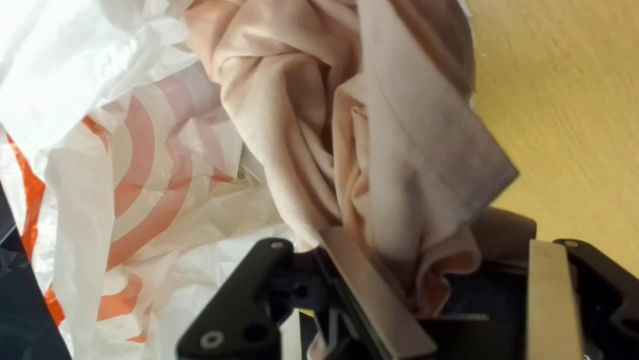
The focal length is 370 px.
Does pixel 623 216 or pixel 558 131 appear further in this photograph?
pixel 623 216

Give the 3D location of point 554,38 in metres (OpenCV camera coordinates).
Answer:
(0.160, -0.099, 0.251)

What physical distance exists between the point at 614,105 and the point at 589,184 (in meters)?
0.102

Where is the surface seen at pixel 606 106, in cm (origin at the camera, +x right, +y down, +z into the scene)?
(22.2, -5.9, 28.5)

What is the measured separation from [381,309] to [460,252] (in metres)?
0.035

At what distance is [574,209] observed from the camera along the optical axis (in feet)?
1.284

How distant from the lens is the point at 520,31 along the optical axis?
0.828 ft

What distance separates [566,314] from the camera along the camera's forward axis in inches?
3.20

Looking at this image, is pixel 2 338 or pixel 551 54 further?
pixel 2 338

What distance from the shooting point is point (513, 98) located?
29.7 cm

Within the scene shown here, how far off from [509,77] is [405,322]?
26.3 cm

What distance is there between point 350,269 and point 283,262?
2.1 centimetres

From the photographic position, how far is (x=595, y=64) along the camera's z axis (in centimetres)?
26.0

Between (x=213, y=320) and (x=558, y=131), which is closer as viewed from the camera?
(x=213, y=320)

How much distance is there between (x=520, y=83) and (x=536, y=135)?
0.207ft

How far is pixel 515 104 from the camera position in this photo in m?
0.302

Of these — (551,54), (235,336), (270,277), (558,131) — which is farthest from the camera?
(558,131)

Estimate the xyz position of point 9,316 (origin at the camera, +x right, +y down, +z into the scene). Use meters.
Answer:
(-2.634, 1.131, 3.096)

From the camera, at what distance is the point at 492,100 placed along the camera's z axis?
0.996 ft

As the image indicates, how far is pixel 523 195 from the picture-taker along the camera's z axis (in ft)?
1.290

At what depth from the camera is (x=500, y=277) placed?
10.6 cm

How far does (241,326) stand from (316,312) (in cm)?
3.1

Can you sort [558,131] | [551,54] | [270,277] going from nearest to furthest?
[270,277] → [551,54] → [558,131]
